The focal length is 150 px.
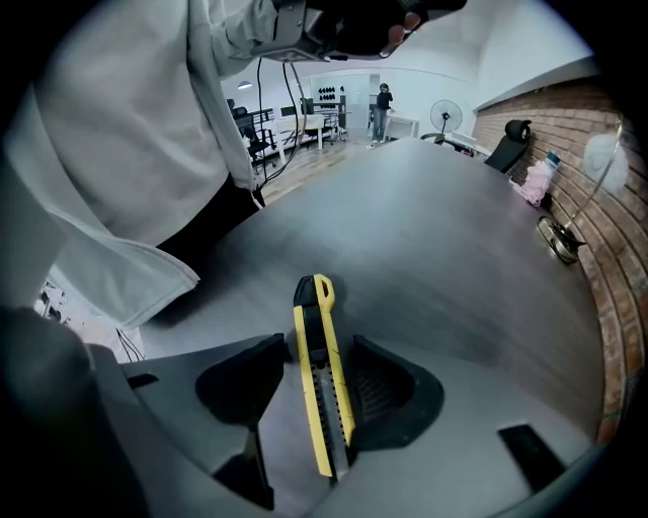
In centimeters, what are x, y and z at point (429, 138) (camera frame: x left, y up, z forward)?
(-244.5, 277.9, 243.3)

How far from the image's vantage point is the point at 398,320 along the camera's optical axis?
11.3 cm

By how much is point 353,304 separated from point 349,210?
137 millimetres

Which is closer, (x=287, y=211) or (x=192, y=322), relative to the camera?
(x=192, y=322)

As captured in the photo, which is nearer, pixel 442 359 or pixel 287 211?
pixel 442 359

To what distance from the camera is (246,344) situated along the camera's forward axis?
0.120 metres

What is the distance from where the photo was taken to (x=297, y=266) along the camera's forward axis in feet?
0.504

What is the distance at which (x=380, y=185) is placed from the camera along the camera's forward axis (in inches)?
10.03

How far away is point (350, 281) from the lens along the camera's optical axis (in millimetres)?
139

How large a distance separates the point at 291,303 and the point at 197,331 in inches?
3.76

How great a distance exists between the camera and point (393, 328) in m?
0.110

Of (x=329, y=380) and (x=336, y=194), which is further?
(x=336, y=194)

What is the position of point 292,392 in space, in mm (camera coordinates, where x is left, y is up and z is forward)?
(20, -91, 87)

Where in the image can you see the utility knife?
(322, 405)

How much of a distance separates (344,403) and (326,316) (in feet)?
0.209

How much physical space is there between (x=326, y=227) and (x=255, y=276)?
10.2 cm

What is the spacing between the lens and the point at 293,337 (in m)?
0.112

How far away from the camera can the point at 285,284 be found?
0.141 m
